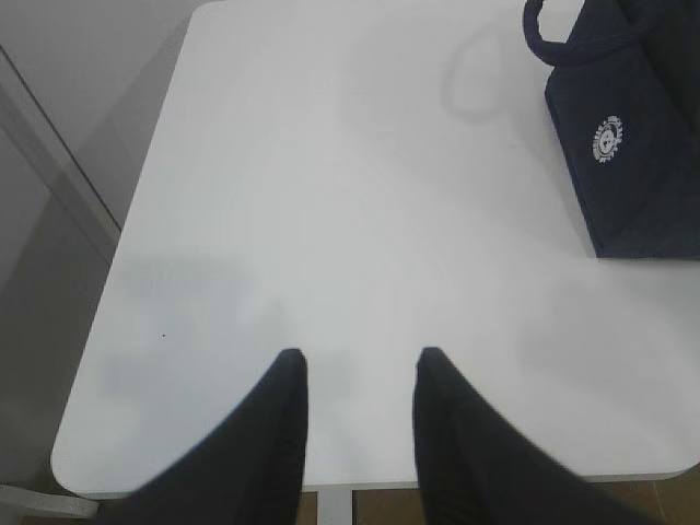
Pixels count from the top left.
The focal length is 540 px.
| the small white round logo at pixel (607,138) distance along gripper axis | 26 cm |
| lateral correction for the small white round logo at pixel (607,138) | right |
